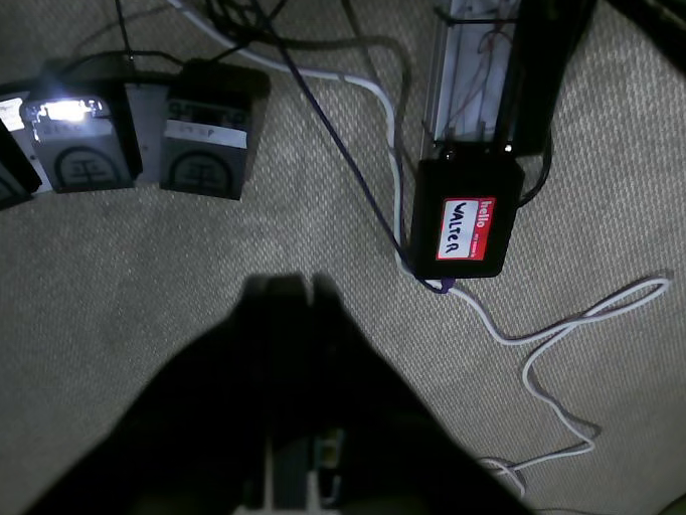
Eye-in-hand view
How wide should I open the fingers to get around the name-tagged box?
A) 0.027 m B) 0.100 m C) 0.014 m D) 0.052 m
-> B) 0.100 m
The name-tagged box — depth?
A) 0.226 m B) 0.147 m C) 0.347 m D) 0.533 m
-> D) 0.533 m
